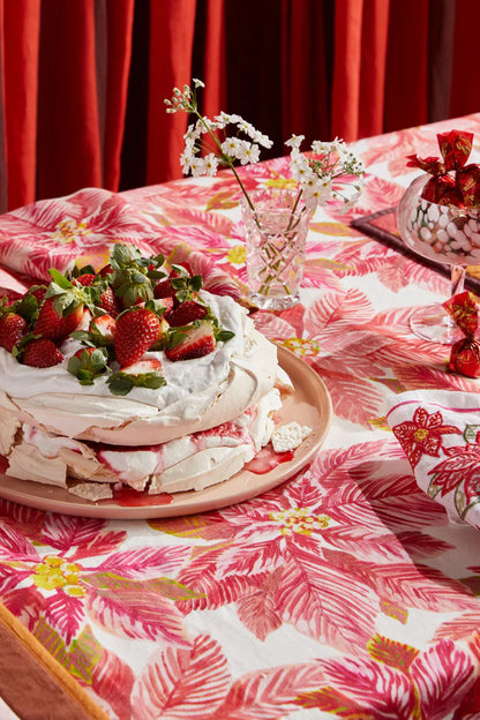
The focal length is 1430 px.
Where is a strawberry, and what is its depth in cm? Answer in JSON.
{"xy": [135, 335], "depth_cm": 96.5}
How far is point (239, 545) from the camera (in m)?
0.92
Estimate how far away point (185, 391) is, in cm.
95.9
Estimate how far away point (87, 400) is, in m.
0.94
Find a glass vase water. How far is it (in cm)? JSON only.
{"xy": [275, 247], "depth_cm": 120.5}
